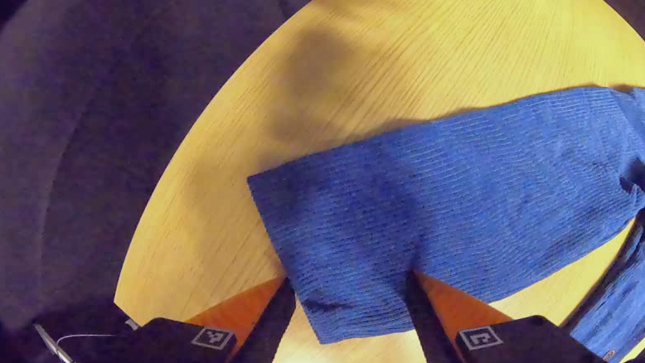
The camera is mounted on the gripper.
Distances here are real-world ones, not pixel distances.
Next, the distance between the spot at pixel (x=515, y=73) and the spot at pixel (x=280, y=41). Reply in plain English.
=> The distance separating the spot at pixel (x=515, y=73) and the spot at pixel (x=280, y=41) is roughly 7.5 inches.
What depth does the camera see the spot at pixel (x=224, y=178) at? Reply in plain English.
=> The depth at the spot at pixel (x=224, y=178) is 6.9 inches.
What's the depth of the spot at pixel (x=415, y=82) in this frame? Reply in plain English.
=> The camera sees the spot at pixel (x=415, y=82) at a depth of 6.6 inches.
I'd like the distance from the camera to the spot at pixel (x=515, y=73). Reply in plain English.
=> The photo places the spot at pixel (x=515, y=73) at a depth of 6.2 inches.
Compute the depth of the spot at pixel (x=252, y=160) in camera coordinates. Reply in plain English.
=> From the look of it, the spot at pixel (x=252, y=160) is 6.8 inches from the camera.
